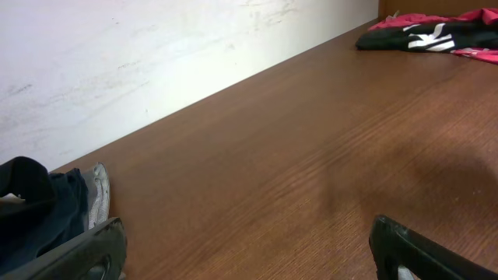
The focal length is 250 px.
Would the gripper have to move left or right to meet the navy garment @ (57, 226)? Left for the navy garment @ (57, 226).
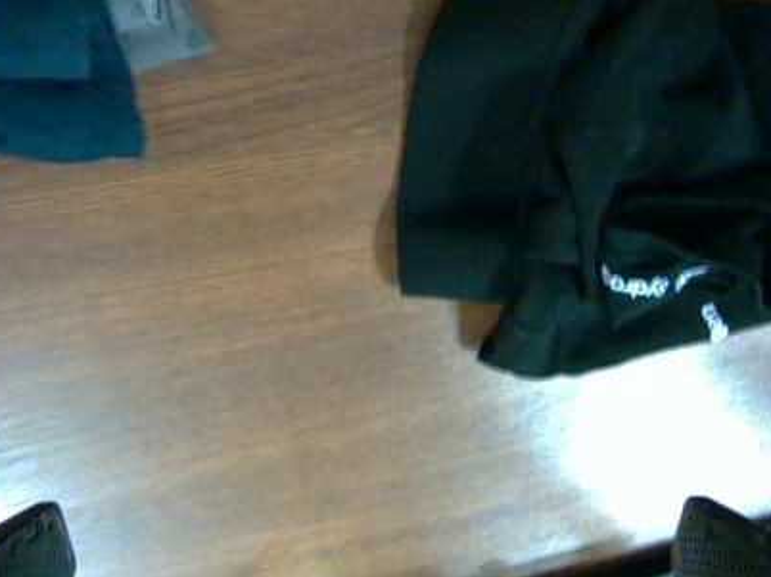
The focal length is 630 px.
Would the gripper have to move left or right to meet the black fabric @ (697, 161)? Right for the black fabric @ (697, 161).
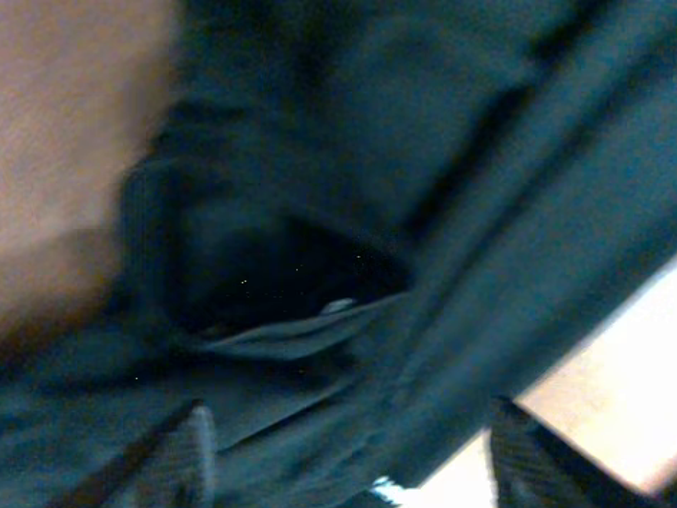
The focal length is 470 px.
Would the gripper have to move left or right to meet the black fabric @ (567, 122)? Right for the black fabric @ (567, 122).
